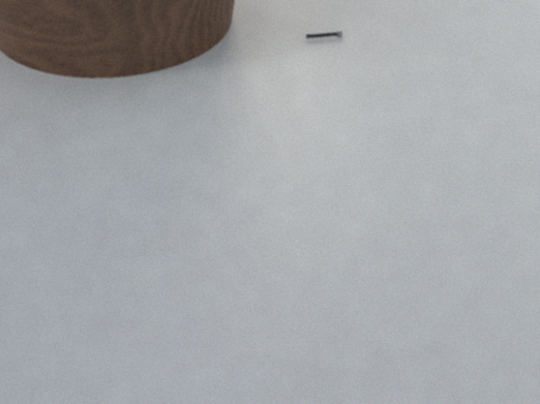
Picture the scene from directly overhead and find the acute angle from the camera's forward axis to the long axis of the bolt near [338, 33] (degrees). 80
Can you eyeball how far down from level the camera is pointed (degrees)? 38
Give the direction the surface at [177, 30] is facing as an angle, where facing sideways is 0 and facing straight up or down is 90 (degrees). 9
